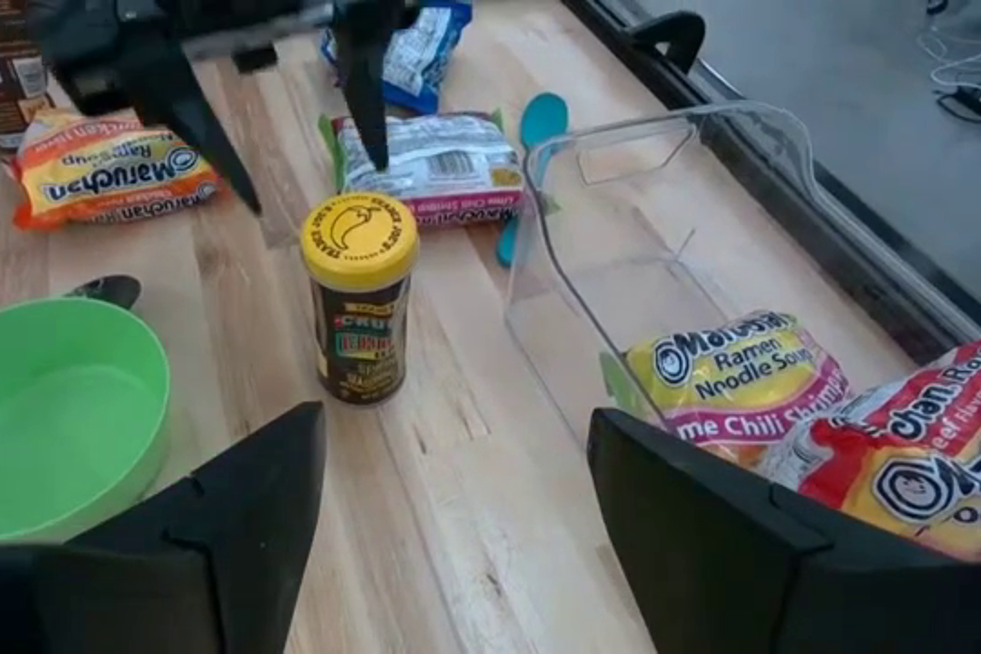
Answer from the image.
Can I get the width of the jar?
Answer:
41 mm
Distance of the jar from the lens?
Answer:
248 mm
